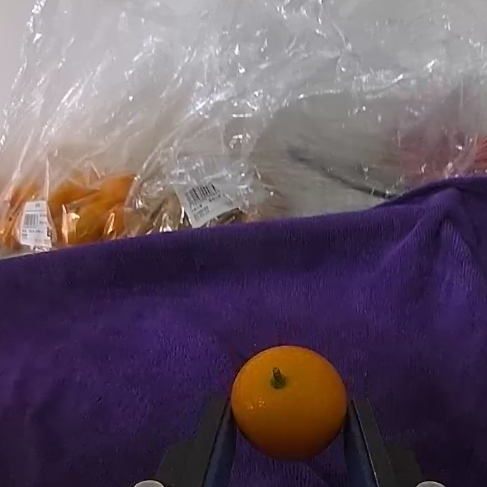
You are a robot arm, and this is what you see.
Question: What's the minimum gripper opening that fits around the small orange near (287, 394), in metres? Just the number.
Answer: 0.030

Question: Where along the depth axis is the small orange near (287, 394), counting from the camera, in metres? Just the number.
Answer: 0.104

